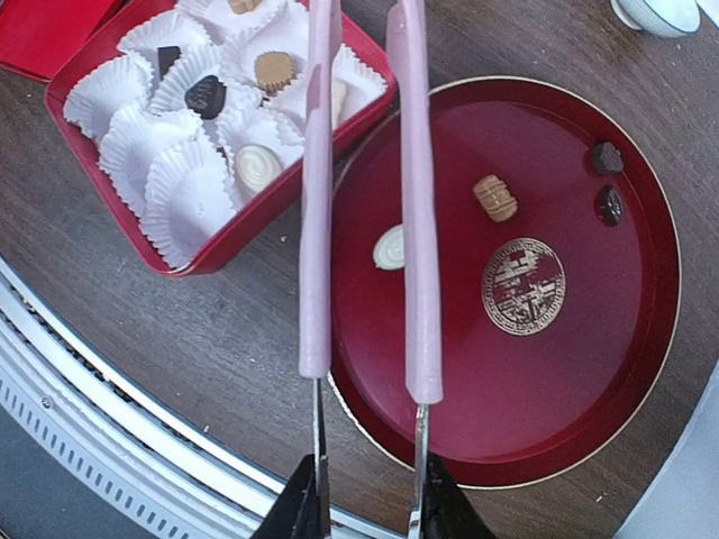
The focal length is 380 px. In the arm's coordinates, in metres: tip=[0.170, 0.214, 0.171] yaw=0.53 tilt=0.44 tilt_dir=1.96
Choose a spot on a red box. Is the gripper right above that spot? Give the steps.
Red box: at (273, 201)
Where the gripper would land: (354, 352)
Gap right in the picture ~ -0.046 m
Gap up in the picture ~ 0.095 m
Picture right, in the arm's axes = (cos(yaw), sin(yaw)) = (cos(0.53), sin(0.53)) = (0.863, 0.506)
Picture up, in the arm's axes = (-sin(yaw), cos(yaw)) = (-0.506, 0.863)
Move = gap right * picture right + gap up * picture up = -0.046 * (0.863, 0.506) + 0.095 * (-0.506, 0.863) = (-0.088, 0.059) m
Target = tip + move = (0.170, 0.214) + (-0.088, 0.059) = (0.082, 0.273) m
Length of the move = sqrt((-0.088)**2 + 0.059**2) = 0.106 m
Lined up (within 0.02 m)? 0.106 >= 0.02, so no
